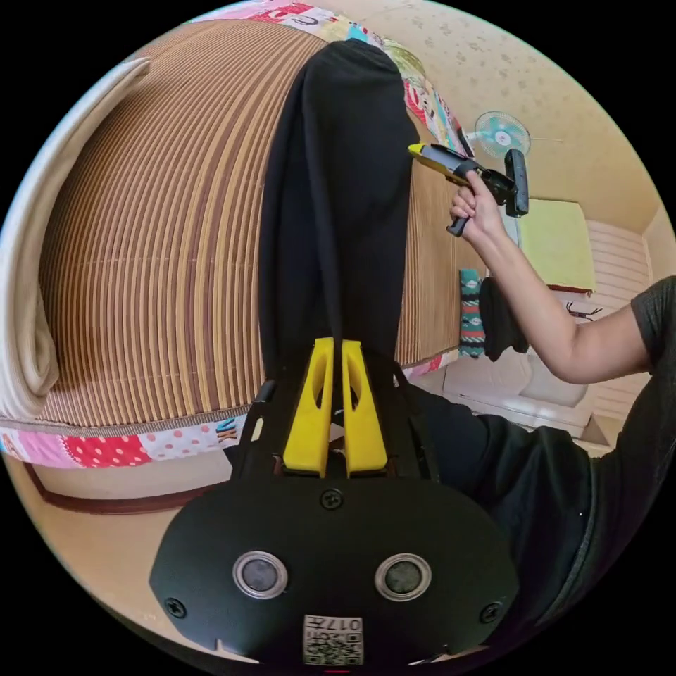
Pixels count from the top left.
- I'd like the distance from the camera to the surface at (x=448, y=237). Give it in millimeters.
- It's 650 mm away.
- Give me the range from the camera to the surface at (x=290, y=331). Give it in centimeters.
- It's about 26 cm away.
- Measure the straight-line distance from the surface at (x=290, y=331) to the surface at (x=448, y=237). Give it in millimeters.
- It comes to 749 mm.
